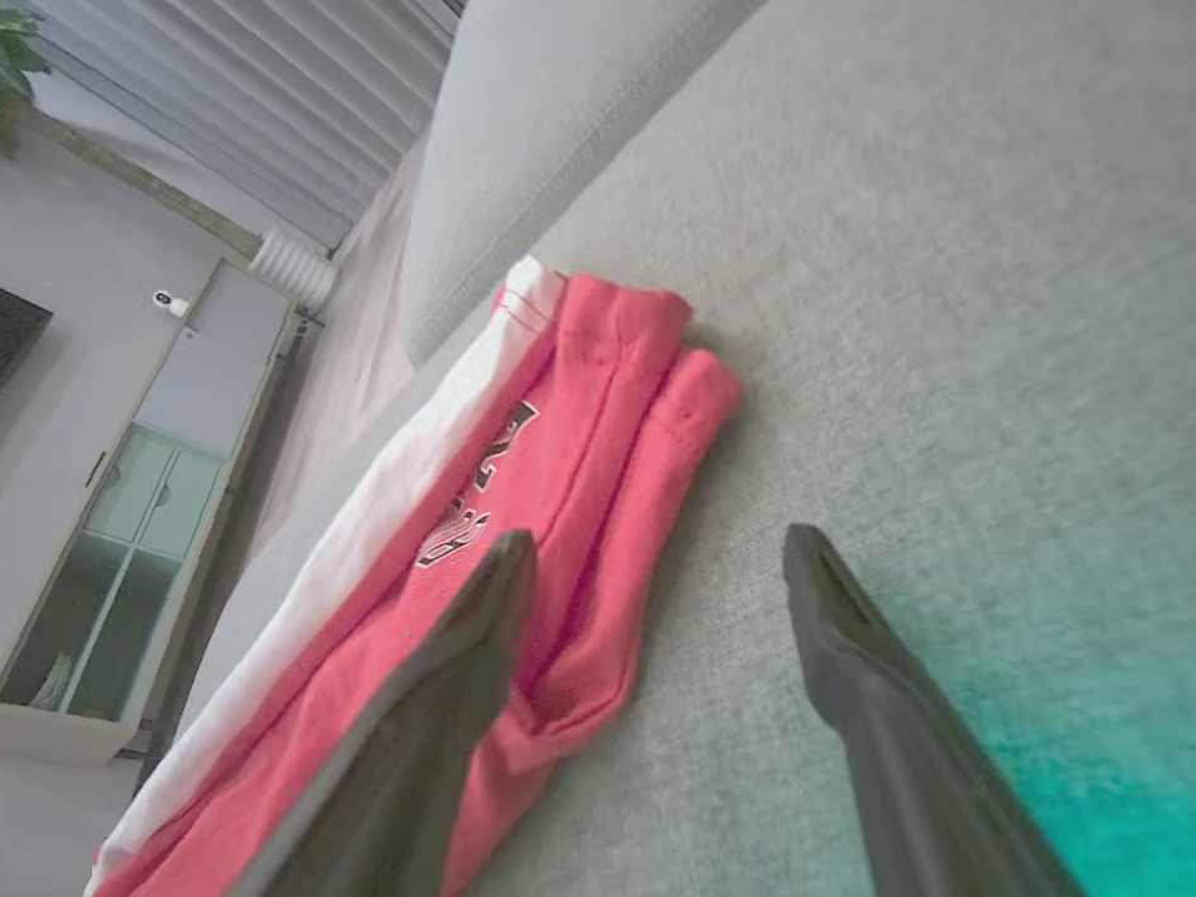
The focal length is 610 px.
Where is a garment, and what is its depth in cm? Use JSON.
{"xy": [404, 487], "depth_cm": 19.2}
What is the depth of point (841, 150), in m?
0.147
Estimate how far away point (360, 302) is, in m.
2.557
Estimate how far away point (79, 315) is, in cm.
237.0
